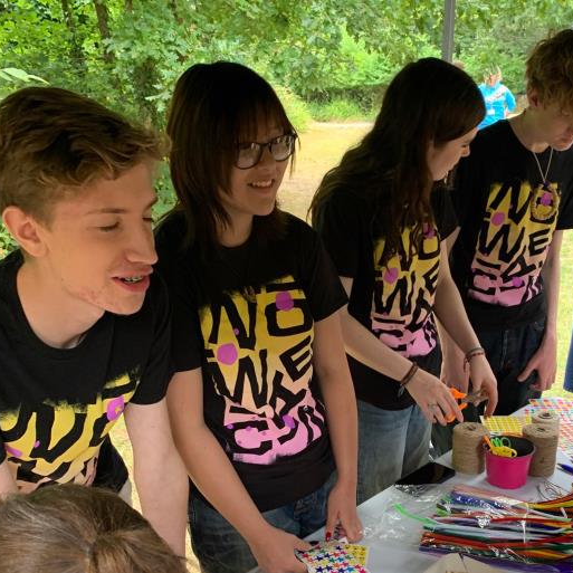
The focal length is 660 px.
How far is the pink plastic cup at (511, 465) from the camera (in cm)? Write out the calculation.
Endpoints: (509, 434), (509, 489)
Actual span ≈ 12.8 cm
Apparent span = 489 - 434 = 55 px
Distance from the camera = focal length × actual span / apparent span = 660 × 12.8 / 55 = 153.6 cm
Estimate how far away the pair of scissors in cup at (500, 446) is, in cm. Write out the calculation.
Endpoints: (483, 437), (517, 456)
Actual span ≈ 9.2 cm
Apparent span = √((517 - 483)² + (456 - 437)²) = 39 px
Distance from the camera = focal length × actual span / apparent span = 660 × 9.2 / 39 = 155.7 cm
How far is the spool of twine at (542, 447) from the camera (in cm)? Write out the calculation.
Endpoints: (541, 423), (539, 478)
Actual span ≈ 13.2 cm
Apparent span = √((541 - 539)² + (478 - 423)²) = 55 px
Distance from the camera = focal length × actual span / apparent span = 660 × 13.2 / 55 = 158.4 cm
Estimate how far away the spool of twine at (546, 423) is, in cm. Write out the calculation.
Endpoints: (531, 417), (560, 424)
Actual span ≈ 7.6 cm
Apparent span = √((560 - 531)² + (424 - 417)²) = 30 px
Distance from the camera = focal length × actual span / apparent span = 660 × 7.6 / 30 = 167.2 cm
